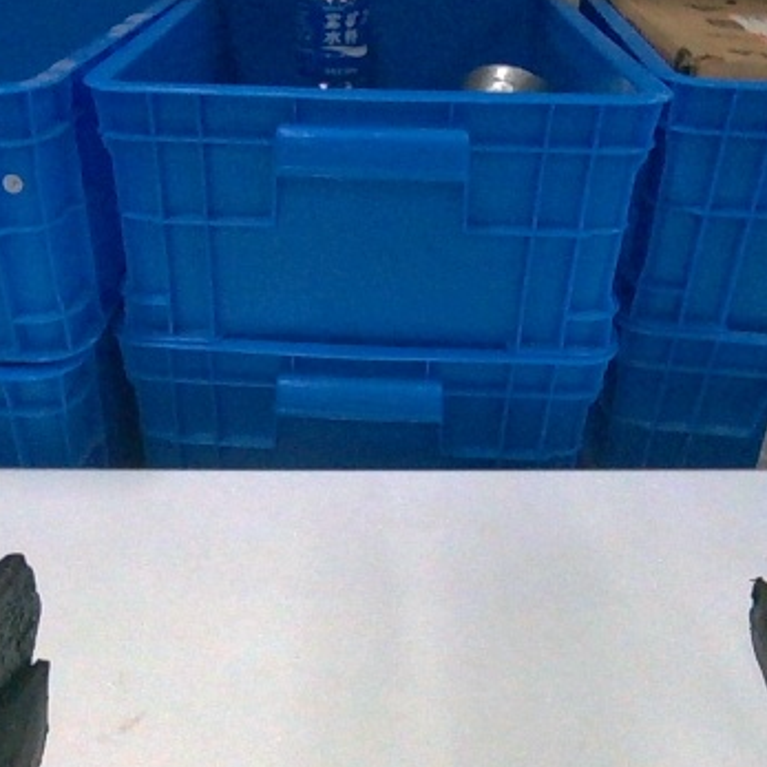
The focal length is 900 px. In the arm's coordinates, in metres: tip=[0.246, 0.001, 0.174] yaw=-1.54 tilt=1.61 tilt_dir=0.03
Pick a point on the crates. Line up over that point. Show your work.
Crates: pixel (368, 177)
Going straight down, the gripper lands: below the picture
Offset right in the picture ≈ 0.013 m
Offset up in the picture ≈ 0.387 m
Picture right, in the arm's axes = (cos(yaw), sin(yaw)) = (cos(-1.54), sin(-1.54)) = (0.031, -1.000)
Picture up, in the arm's axes = (-sin(yaw), cos(yaw)) = (1.000, 0.031)
Move = offset right × picture right + offset up × picture up = 0.013 × (0.031, -1.000) + 0.387 × (1.000, 0.031) = (0.387, -0.001) m
New position = tip + move = (0.246, 0.001) + (0.387, -0.001) = (0.633, 0.000) m
Distance to move = √(0.387² + (-0.001)²) = 0.387 m
Already lined up (within 0.02 m)? 0.387 ≥ 0.02, so no
